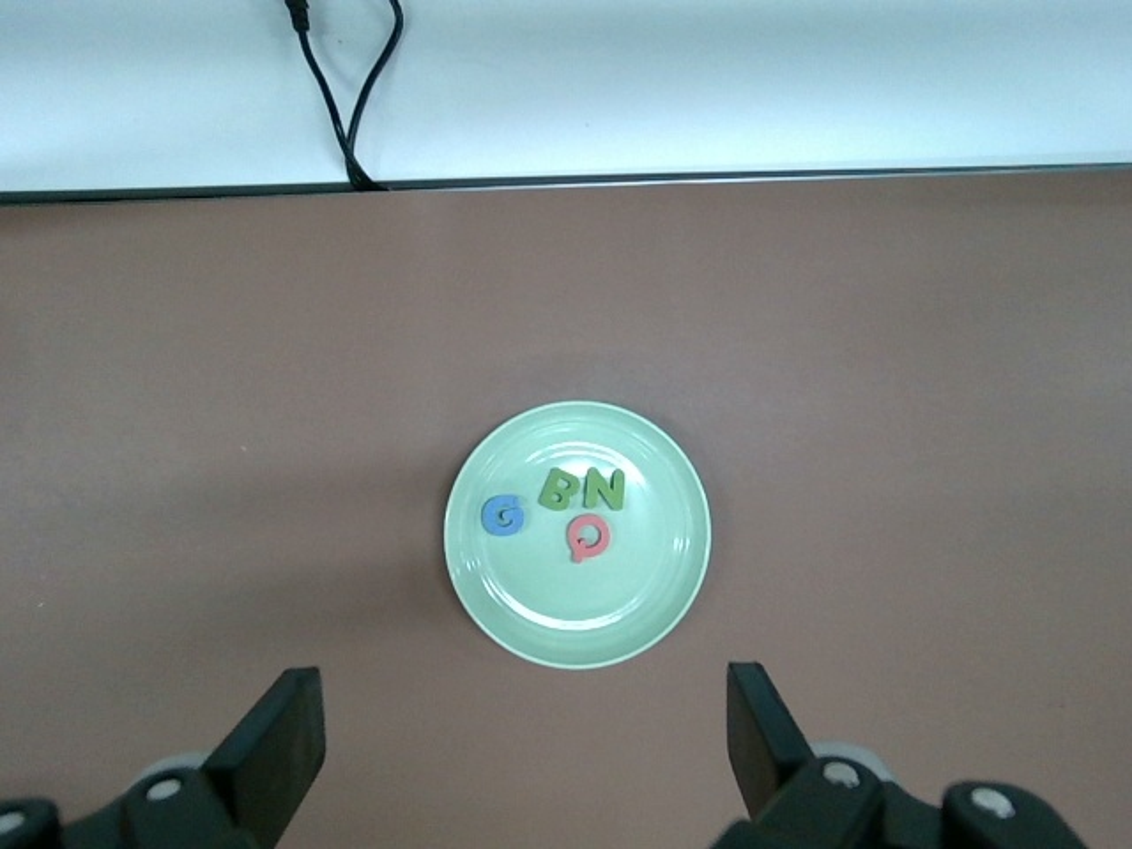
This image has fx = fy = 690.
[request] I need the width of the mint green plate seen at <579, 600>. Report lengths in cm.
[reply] It's about 19.9 centimetres across.
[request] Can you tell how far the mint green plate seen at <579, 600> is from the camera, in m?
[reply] About 0.522 metres.
